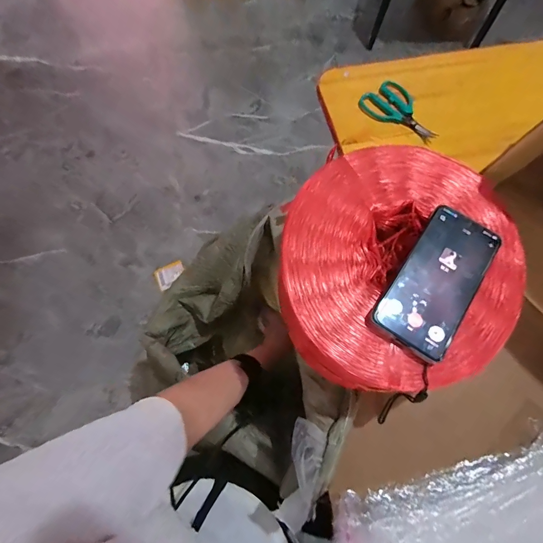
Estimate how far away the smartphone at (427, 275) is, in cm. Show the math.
Edges: (474, 221), (400, 344)
True size across the view ≈ 14.9 cm
Size in pixels = √((474 − 400)² + (344 − 221)²) = 144 px
Focal length ≈ 330 px
Depth = focal length × true size ÷ size in pixels = 330 × 14.9 ÷ 144 = 34.1 cm
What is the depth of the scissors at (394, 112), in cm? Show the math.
Edges: (359, 98), (437, 134)
True size across the view ≈ 16.2 cm
Size in pixels = √((437 − 359)² + (134 − 98)²) = 86 px
Depth = focal length × true size ÷ size in pixels = 330 × 16.2 ÷ 86 = 62.2 cm
